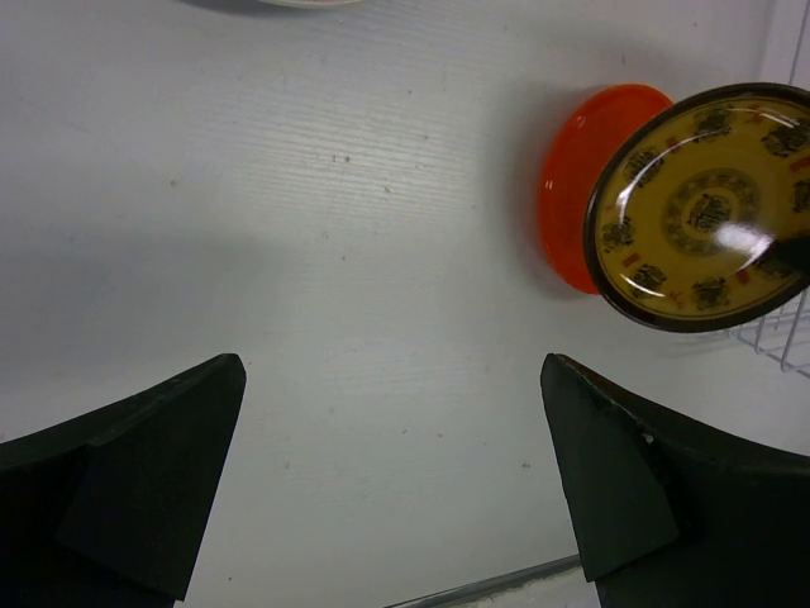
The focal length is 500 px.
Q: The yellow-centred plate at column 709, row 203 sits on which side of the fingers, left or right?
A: right
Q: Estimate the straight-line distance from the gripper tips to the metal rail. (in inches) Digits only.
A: 15.8
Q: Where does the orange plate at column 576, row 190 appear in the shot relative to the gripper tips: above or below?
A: above
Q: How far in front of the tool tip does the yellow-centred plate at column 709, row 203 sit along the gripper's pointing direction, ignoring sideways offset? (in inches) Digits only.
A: 6.1
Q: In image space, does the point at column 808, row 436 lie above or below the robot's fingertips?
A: below
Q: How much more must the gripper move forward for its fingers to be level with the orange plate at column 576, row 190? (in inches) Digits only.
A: 8.1
